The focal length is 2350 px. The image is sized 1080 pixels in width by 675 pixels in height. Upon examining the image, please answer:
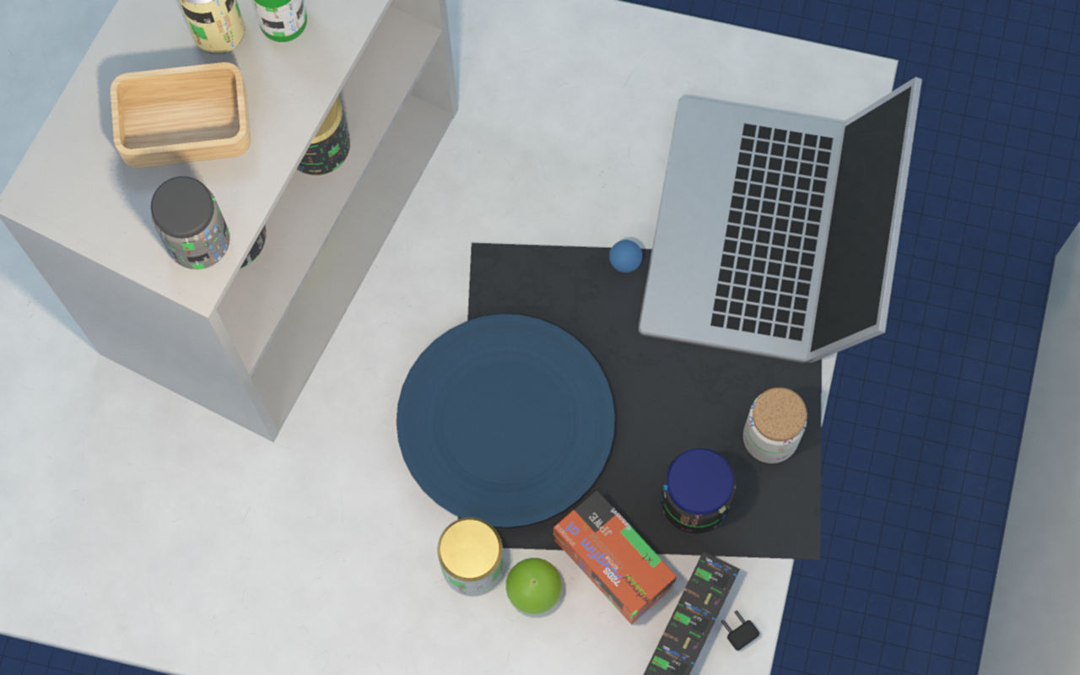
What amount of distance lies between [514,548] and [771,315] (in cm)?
41.8

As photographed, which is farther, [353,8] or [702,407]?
[702,407]

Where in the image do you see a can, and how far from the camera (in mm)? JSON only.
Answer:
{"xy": [471, 556], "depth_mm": 2657}

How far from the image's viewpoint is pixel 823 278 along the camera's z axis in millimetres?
2830

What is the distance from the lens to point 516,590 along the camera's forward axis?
270.4cm

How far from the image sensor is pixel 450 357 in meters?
2.820

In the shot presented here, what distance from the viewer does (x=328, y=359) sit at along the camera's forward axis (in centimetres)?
283.6

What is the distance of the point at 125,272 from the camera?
2.294m

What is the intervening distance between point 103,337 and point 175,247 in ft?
1.696

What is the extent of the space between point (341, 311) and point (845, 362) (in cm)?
93.8

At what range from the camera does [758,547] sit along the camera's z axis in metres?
2.769

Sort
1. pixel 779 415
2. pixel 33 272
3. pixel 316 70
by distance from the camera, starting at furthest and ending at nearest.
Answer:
pixel 33 272 > pixel 779 415 > pixel 316 70

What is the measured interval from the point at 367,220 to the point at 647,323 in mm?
365

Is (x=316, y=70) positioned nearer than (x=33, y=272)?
Yes

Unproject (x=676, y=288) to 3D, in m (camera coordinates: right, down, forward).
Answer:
(0.165, -0.059, 2.841)

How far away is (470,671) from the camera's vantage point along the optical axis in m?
2.735

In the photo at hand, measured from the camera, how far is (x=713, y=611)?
271.4cm

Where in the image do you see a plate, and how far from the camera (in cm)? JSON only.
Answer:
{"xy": [505, 420], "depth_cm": 280.7}

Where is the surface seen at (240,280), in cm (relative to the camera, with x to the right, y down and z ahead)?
(-32.7, -6.2, 257.0)
